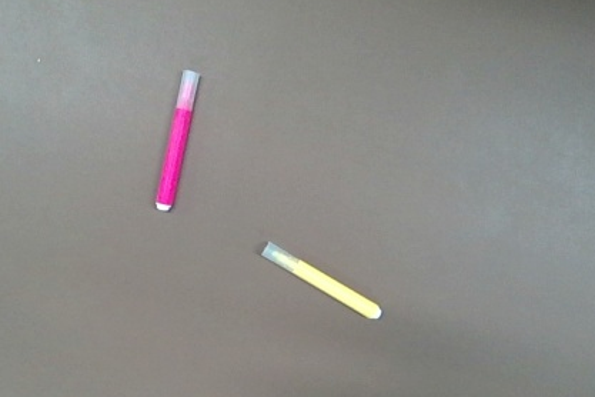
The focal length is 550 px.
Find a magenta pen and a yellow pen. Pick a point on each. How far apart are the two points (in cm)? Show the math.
Magenta pen: at (167, 189), depth ~ 53.4 cm
Yellow pen: at (271, 253), depth ~ 54.7 cm
Difference across the image ~ 11.9 cm
Depth difference = 54.7 - 53.4 = 1.3 cm
Straight-line distance = sqrt(difference across the image**2 + depth difference**2) = sqrt(11.9**2 + 1.3**2) = 12.0 cm
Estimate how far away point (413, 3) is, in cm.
50.6
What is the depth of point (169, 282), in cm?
56.0
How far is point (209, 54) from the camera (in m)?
0.521
